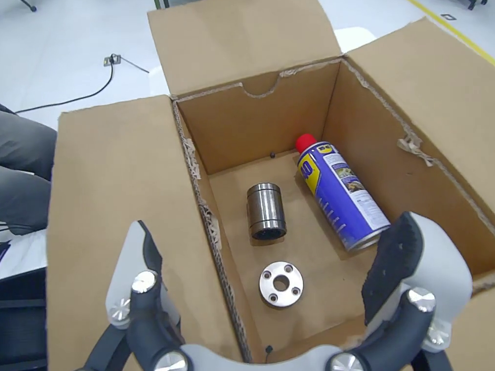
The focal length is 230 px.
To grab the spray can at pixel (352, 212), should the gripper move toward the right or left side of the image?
right

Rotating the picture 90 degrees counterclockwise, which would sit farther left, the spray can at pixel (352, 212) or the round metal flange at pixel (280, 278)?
the spray can

